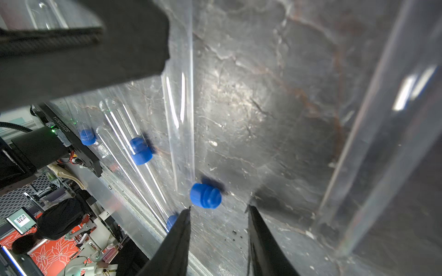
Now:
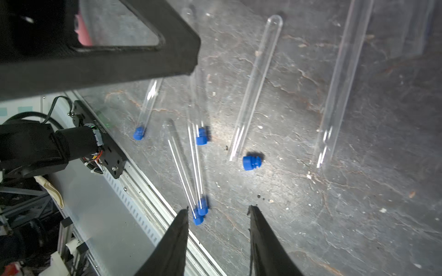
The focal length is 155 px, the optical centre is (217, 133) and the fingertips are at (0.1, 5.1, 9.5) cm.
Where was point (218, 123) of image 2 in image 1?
[156, 130]
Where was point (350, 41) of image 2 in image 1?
out of view
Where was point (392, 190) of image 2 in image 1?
out of view
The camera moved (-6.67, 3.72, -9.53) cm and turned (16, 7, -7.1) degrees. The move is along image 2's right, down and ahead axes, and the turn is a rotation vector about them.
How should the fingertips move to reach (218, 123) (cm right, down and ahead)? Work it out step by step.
Same point in image 1: (156, 130)
Lens distortion: small
Without the rotation = (156, 130) rotated by (-16, -7, 7.1) degrees = (129, 166)
Shift in x = 129 − 218 = -89 px
Pixels from centre = 129 − 217 = -88 px
Depth = (focal length × move right − pixels from centre × move ahead) / shift = (155 × (-6.67) − (-88) × (-9.53)) / (-89) = (-1033.85 − 838.64) / (-89) = -1872.49 / (-89) = 21.0 cm
Right of the camera = (x − centre x) × depth / focal length = (218 − 217) × 21.0 / 155 = 0.1 cm
Down from the camera = (y − centre y) × depth / focal length = (123 − 133) × 21.0 / 155 = -1.4 cm
Offset = (right, down, depth) − fingertips = (0.1, -1.4, 21.0) − (0.1, 5.1, 9.5) = (0.0, -6.5, 11.5) cm
Between the fingers? no
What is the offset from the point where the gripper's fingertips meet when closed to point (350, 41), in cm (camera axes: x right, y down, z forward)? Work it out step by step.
Same point in image 1: out of view, so can't triangulate
Estimated depth ≈ 13.3 cm
Right of the camera ≈ 11.5 cm
Down from the camera ≈ -7.4 cm
Offset = (right, down, depth) − fingertips = (11.5, -7.4, 13.3) − (0.1, 5.1, 9.5) = (11.4, -12.5, 3.8) cm
Between the fingers? no
